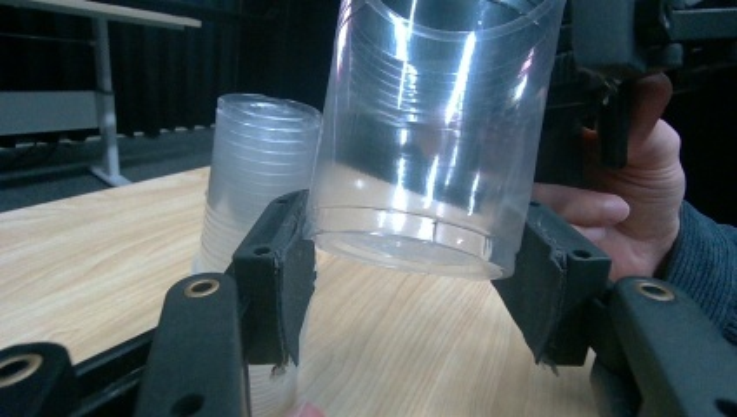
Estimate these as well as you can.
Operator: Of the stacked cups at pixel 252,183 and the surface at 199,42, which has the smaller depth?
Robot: The stacked cups at pixel 252,183 is closer.
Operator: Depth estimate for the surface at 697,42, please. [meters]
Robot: 0.104 m from the camera.
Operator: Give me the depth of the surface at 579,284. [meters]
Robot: Approximately 0.073 m.
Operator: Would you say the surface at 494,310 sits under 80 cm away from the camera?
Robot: Yes
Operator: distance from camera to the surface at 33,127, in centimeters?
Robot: Maybe 136.6 cm.
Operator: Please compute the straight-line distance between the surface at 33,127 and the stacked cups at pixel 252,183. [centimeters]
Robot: Just about 169.1 cm.
